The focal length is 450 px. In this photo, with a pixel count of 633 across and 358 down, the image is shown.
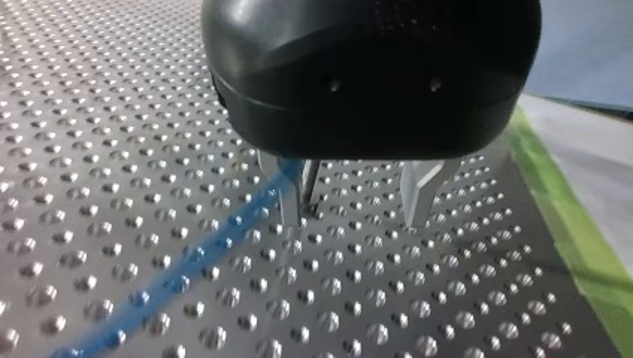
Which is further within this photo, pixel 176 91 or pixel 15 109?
pixel 176 91

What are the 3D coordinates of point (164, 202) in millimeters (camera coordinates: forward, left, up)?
(217, 75, -4)

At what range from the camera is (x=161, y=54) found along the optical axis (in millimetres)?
391

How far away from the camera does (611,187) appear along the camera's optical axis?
399mm

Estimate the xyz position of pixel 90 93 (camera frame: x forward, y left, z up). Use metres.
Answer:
(0.295, 0.150, 0.065)

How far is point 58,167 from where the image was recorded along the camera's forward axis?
220 millimetres

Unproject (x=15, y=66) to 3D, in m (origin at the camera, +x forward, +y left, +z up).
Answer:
(0.302, 0.204, 0.085)

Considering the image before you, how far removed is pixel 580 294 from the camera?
0.235m

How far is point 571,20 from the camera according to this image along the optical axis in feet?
2.800

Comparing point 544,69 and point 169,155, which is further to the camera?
point 544,69

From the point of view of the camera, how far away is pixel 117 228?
0.633 ft

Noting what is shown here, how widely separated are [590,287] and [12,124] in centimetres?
32.1

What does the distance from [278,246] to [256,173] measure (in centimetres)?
6.4

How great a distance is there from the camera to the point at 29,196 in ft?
0.648

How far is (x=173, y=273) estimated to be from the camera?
0.179m

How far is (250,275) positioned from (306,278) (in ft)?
0.080

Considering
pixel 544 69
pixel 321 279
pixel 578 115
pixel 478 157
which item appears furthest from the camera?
pixel 544 69

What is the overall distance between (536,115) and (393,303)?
418mm

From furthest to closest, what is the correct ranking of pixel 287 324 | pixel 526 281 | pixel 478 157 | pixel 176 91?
1. pixel 478 157
2. pixel 176 91
3. pixel 526 281
4. pixel 287 324

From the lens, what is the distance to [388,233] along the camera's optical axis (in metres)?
0.242

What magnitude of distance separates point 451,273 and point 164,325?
13.6cm

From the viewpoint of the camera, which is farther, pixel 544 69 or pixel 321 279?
pixel 544 69
